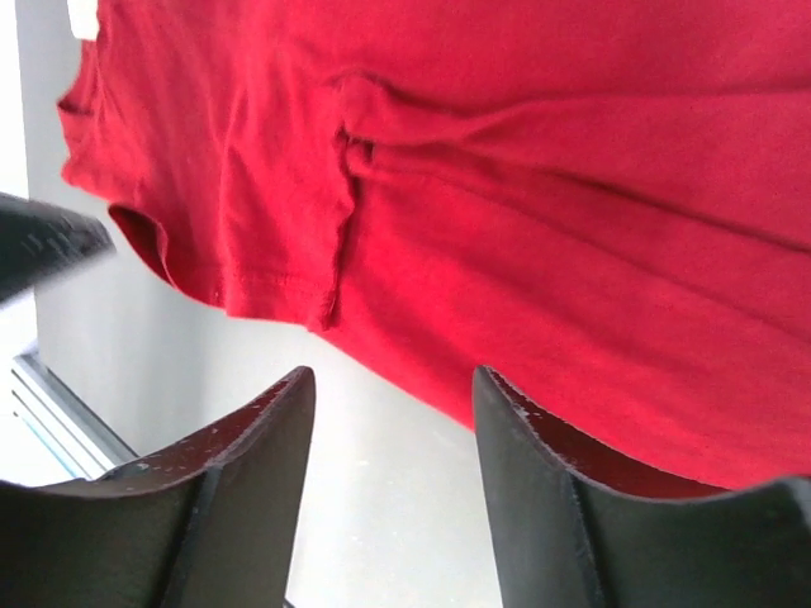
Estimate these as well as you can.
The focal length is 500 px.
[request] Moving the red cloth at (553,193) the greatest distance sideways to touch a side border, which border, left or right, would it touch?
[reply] left
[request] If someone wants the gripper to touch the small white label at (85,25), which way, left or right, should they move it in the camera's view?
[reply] left
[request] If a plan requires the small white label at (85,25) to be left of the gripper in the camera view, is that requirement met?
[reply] yes
